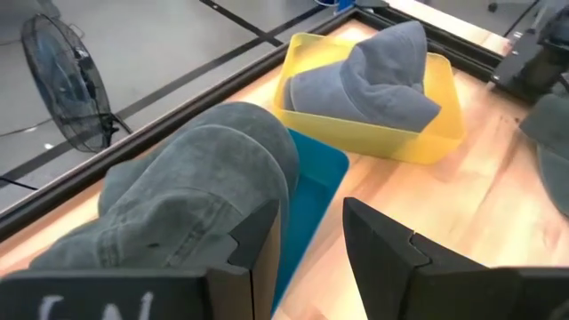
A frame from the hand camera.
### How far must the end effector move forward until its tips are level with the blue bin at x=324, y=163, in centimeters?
24.1cm

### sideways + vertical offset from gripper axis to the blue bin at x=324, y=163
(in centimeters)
3.6cm to the right, 6.7cm down

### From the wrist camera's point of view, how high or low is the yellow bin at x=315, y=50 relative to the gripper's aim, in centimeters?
6.9cm up

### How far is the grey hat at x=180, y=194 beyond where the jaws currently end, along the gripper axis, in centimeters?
11.6cm

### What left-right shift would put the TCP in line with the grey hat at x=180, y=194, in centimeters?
9.8cm to the left

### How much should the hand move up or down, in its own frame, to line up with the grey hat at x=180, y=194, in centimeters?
4.9cm down

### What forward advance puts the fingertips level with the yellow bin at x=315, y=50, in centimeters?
43.0cm

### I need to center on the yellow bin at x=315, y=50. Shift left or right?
right

